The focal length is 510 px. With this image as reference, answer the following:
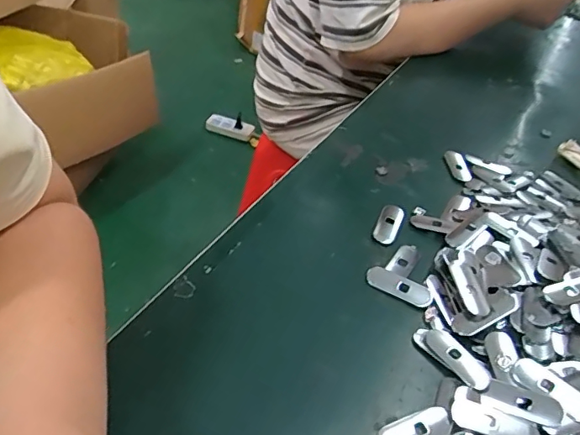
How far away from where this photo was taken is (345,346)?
1.147ft

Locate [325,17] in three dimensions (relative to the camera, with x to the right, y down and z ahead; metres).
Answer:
(0.051, -0.285, 0.726)

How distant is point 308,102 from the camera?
2.904ft

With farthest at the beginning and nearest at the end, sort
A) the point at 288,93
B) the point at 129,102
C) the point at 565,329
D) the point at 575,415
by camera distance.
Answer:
the point at 129,102 → the point at 288,93 → the point at 565,329 → the point at 575,415

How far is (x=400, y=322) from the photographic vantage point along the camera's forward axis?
0.368m

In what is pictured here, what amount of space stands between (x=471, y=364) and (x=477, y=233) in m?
0.128

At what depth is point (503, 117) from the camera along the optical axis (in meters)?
0.607

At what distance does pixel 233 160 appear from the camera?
1.543 metres

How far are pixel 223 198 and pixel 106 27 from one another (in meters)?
0.561

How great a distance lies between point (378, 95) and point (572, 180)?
23.5 centimetres

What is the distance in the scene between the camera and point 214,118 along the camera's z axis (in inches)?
67.39

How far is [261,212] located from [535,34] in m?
0.575

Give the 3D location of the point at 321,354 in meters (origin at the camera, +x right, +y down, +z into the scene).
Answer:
(0.021, 0.092, 0.344)

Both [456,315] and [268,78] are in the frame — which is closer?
[456,315]

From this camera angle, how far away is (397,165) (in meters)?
0.513

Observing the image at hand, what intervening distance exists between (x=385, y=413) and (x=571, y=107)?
52.8 centimetres

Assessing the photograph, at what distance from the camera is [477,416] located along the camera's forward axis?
1.023 feet

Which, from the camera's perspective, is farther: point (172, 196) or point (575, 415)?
point (172, 196)

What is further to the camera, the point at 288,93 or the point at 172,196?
the point at 172,196

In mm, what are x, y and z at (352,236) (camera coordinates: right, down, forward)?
(52, 16, 426)

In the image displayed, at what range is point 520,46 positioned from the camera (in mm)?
776

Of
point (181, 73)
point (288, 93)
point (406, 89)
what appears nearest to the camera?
point (406, 89)

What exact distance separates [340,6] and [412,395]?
20.94 inches
